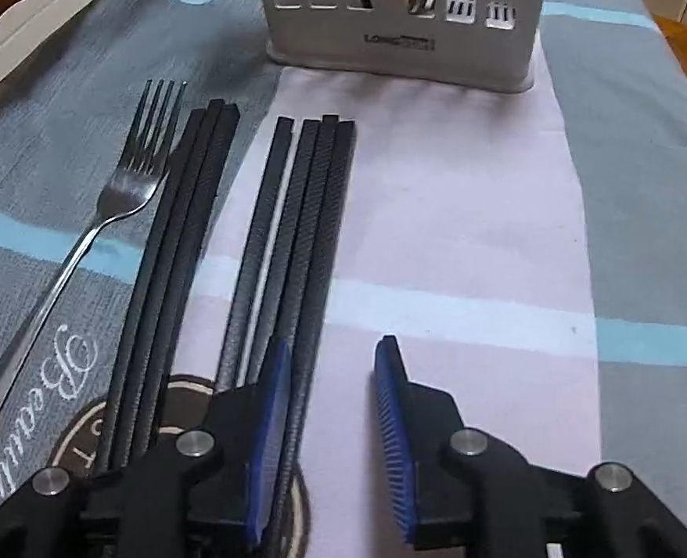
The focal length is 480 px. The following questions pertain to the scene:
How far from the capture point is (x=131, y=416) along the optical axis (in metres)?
0.129

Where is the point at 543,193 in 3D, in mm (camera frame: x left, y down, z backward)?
(-74, -30, -165)

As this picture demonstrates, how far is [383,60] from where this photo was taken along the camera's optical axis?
0.686 feet

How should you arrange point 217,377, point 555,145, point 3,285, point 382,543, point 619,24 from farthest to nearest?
1. point 619,24
2. point 555,145
3. point 3,285
4. point 217,377
5. point 382,543

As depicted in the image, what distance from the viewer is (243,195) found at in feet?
0.574

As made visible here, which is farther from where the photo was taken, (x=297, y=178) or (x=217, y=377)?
(x=297, y=178)

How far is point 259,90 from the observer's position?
8.31 inches

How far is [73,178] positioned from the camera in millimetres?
185

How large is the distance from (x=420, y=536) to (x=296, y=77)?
0.203 m

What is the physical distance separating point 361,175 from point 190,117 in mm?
86

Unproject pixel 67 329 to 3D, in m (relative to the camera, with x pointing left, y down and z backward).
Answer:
(0.095, 0.020, -0.147)

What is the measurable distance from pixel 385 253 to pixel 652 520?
115 millimetres

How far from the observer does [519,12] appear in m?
0.170

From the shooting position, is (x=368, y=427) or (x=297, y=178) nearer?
(x=368, y=427)

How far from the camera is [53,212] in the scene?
0.176 meters

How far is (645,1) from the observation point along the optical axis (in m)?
0.907

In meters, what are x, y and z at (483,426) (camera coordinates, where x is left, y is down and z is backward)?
(-0.038, 0.041, -0.123)

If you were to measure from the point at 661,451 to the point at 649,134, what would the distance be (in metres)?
0.138

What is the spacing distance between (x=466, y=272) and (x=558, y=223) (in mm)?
41

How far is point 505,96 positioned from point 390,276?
4.32 inches

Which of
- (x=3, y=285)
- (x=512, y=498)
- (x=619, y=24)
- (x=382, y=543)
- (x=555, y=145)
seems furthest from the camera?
(x=619, y=24)

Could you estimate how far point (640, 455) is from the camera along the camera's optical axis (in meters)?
0.110

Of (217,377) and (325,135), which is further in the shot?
(325,135)
